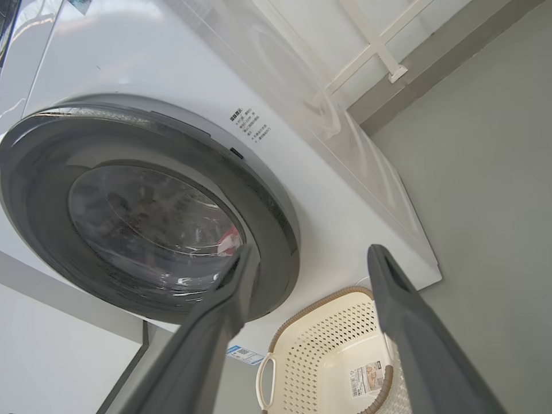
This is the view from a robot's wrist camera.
closest to lens, the spot at x=526, y=43 or the spot at x=332, y=66: the spot at x=526, y=43
closest to lens, the spot at x=272, y=275 or the spot at x=463, y=98: the spot at x=272, y=275
closest to lens, the spot at x=336, y=210 or the spot at x=432, y=245: the spot at x=336, y=210
distance camera to the spot at x=19, y=209: 46 centimetres
